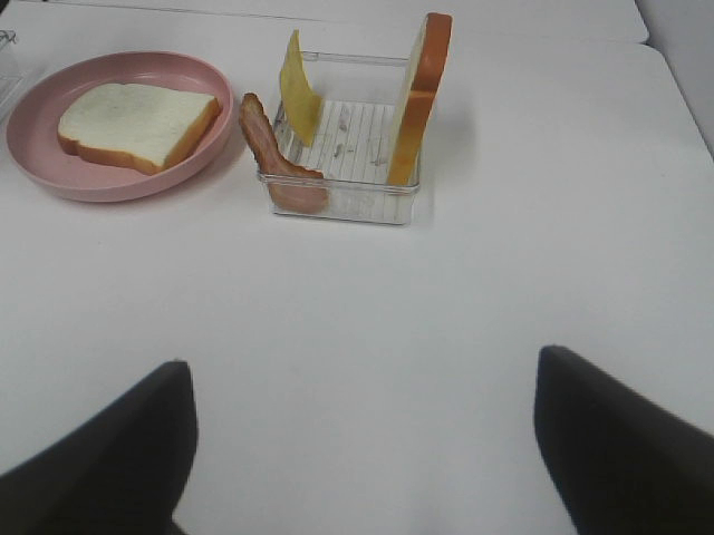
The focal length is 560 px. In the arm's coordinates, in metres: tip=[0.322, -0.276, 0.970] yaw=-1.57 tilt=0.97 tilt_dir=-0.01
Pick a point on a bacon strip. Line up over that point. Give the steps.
Bacon strip: at (304, 200)
Where the gripper would land: below the image
Error right in the image ≈ -0.034 m
Error up in the image ≈ 0.253 m
Image right, in the arm's axes = (cos(yaw), sin(yaw)) = (cos(-1.57), sin(-1.57)) = (0.001, -1.000)
Image up, in the arm's axes = (-sin(yaw), cos(yaw)) = (1.000, 0.001)
Move = error right × image right + error up × image up = -0.034 × (0.001, -1.000) + 0.253 × (1.000, 0.001) = (0.253, 0.034) m
New position = tip + move = (0.322, -0.276) + (0.253, 0.034) = (0.575, -0.242) m
Distance to move = √(0.253² + 0.034²) = 0.255 m
Lined up already (within 0.02 m)? 0.255 ≥ 0.02, so no
